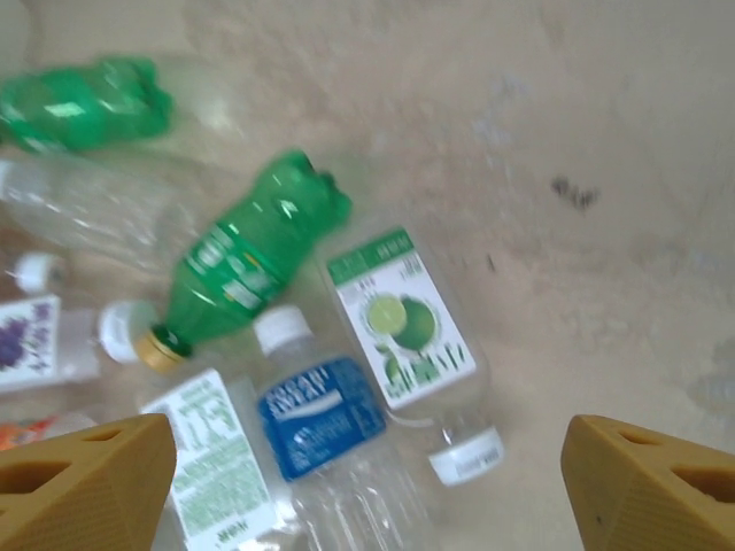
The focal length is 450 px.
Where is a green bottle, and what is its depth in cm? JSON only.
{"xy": [250, 253], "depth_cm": 26.3}
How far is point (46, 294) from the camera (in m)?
0.317
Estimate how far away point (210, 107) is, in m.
0.364
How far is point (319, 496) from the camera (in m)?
0.275
